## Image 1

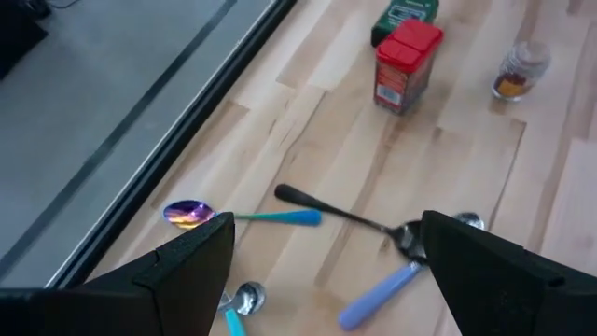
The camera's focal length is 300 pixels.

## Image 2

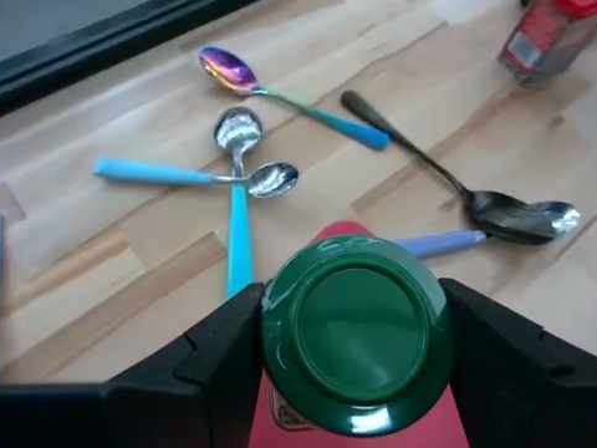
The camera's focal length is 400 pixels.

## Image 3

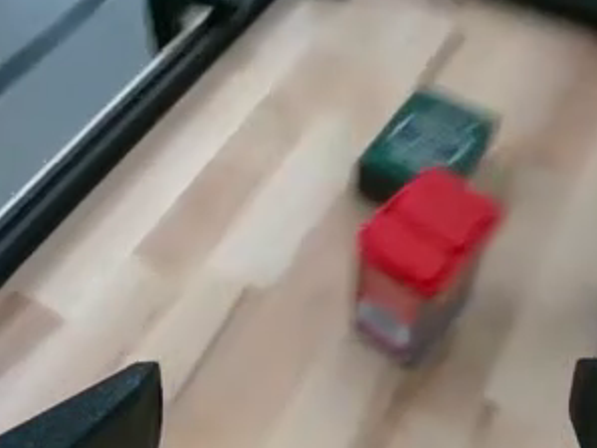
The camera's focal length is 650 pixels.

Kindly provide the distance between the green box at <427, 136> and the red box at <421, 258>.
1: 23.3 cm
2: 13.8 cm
2
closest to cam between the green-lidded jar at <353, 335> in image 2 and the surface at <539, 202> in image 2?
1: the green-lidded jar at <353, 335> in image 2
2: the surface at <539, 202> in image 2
1
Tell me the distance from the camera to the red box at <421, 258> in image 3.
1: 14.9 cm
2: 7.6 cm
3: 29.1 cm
3
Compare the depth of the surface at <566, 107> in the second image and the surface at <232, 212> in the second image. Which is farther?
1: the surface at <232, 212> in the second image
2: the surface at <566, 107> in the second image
2
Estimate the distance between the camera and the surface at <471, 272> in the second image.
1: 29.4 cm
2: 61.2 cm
1
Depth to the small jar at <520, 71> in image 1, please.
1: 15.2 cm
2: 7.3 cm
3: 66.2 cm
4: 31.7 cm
4
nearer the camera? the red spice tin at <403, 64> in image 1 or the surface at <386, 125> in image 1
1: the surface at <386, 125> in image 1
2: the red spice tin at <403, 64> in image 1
2
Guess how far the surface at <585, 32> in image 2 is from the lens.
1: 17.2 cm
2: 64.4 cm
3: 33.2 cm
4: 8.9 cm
3
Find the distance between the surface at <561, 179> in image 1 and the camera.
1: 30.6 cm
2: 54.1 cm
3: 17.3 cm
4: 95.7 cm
1
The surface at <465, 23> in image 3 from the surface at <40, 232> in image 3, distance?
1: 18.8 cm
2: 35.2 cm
2
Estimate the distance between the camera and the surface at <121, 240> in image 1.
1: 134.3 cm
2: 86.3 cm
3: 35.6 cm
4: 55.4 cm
3
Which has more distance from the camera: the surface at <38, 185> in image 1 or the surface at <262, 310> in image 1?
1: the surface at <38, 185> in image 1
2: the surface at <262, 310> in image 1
1
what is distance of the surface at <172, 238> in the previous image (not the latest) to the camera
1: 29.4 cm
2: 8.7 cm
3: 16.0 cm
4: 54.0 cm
1
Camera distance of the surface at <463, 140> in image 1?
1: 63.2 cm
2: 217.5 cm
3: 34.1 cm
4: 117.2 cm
3
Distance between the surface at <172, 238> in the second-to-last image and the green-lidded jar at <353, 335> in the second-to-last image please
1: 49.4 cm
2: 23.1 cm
2
